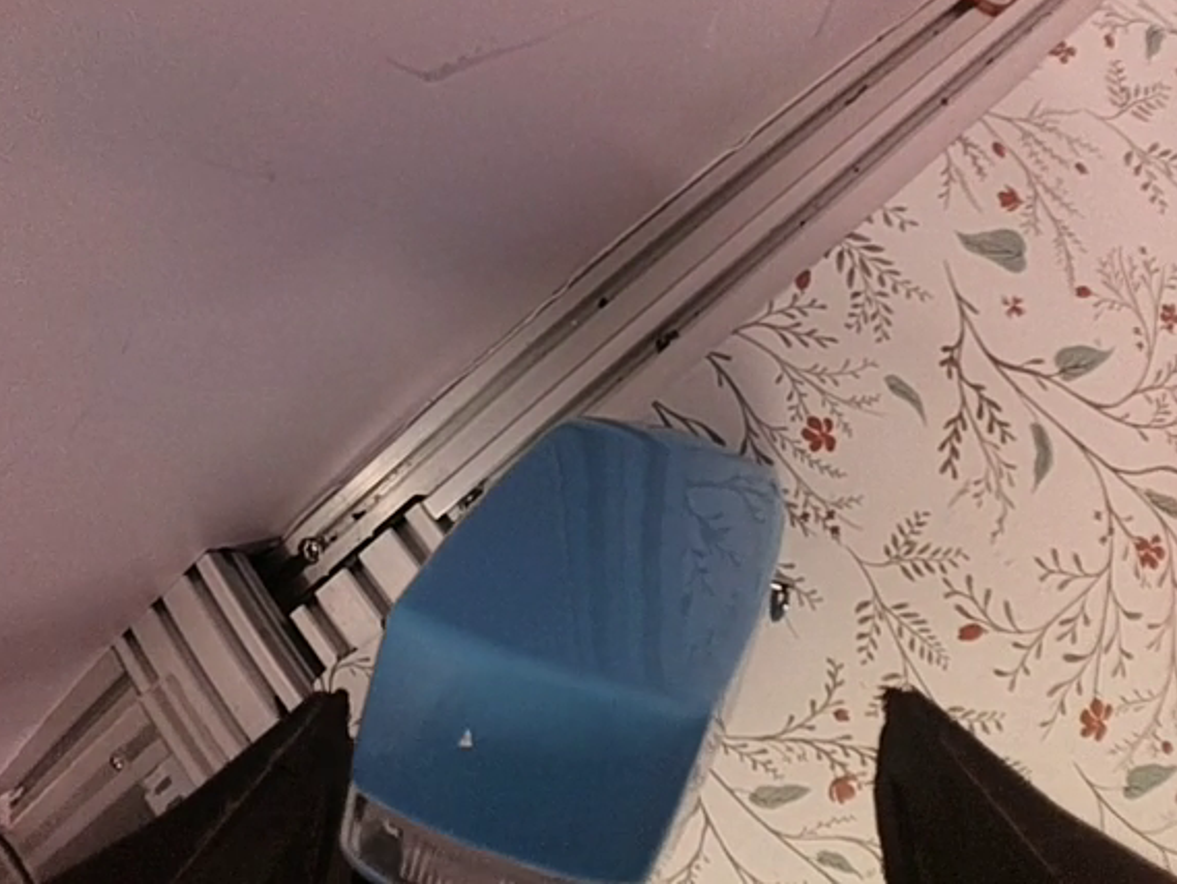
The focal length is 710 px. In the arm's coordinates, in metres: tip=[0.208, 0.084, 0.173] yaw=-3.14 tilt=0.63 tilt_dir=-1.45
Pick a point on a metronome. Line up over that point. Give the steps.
Metronome: at (567, 659)
Going straight down, the gripper lands at: (615, 735)
Gap right in the image ≈ -0.003 m
Gap up in the image ≈ 0.017 m
Image right, in the arm's axes = (cos(yaw), sin(yaw)) = (cos(-3.14), sin(-3.14)) = (-1.000, -0.002)
Image up, in the arm's axes = (-sin(yaw), cos(yaw)) = (0.002, -1.000)
Move = gap right * image right + gap up * image up = -0.003 * (-1.000, -0.002) + 0.017 * (0.002, -1.000) = (0.003, -0.017) m
New position = tip + move = (0.208, 0.084) + (0.003, -0.017) = (0.211, 0.067) m
Length of the move = sqrt(0.003^2 + (-0.017)^2) = 0.017 m
Lined up to begin with (within 0.02 m)? 0.017 < 0.02, so yes
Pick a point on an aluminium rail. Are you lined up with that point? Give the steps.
Aluminium rail: at (785, 201)
Going straight down, the gripper lands at: (615, 735)
Gap right in the image ≈ 0.059 m
Gap up in the image ≈ 0.168 m
Image right, in the arm's axes = (cos(yaw), sin(yaw)) = (cos(-3.14), sin(-3.14)) = (-1.000, -0.002)
Image up, in the arm's axes = (-sin(yaw), cos(yaw)) = (0.002, -1.000)
Move = gap right * image right + gap up * image up = 0.059 * (-1.000, -0.002) + 0.168 * (0.002, -1.000) = (-0.059, -0.168) m
New position = tip + move = (0.208, 0.084) + (-0.059, -0.168) = (0.149, -0.084) m
Length of the move = sqrt((-0.059)^2 + (-0.168)^2) = 0.178 m
Lined up (within 0.02 m)? 0.178 >= 0.02, so no
